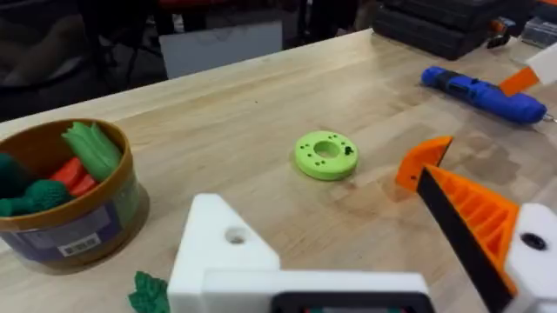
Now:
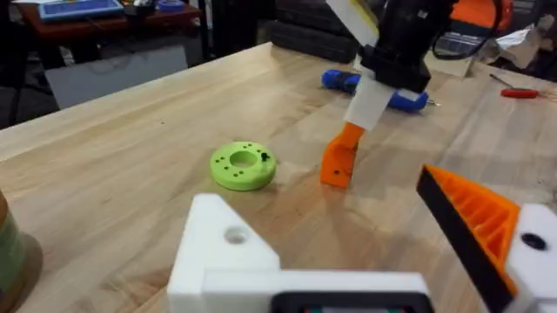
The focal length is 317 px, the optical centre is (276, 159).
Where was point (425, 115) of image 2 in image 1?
[539, 131]
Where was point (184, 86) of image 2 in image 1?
[280, 68]
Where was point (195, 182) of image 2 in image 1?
[279, 163]
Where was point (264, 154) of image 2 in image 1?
[348, 147]
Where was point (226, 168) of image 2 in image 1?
[309, 155]
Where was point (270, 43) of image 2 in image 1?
[370, 30]
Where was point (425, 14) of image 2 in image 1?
out of view
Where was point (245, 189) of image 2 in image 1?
[324, 179]
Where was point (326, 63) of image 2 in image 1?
[429, 58]
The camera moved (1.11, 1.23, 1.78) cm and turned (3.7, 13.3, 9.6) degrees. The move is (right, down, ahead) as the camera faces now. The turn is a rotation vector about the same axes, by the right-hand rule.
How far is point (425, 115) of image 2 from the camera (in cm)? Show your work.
Match in image 1: (539, 131)
Lens distortion: small
Corrected for the turn = (539, 131) rotated by (-3.7, -13.3, -9.6) degrees = (427, 122)
Disparity in y = 122 - 115 = 7 px, too small to triangulate
Depth ~ 60.0 cm
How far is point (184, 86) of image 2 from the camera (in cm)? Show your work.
Match in image 1: (280, 68)
Lens distortion: small
Corrected for the turn = (280, 68) rotated by (-3.7, -13.3, -9.6) degrees = (192, 94)
Disparity in x = 192 - 184 = 8 px, too small to triangulate
Depth ~ 64.8 cm
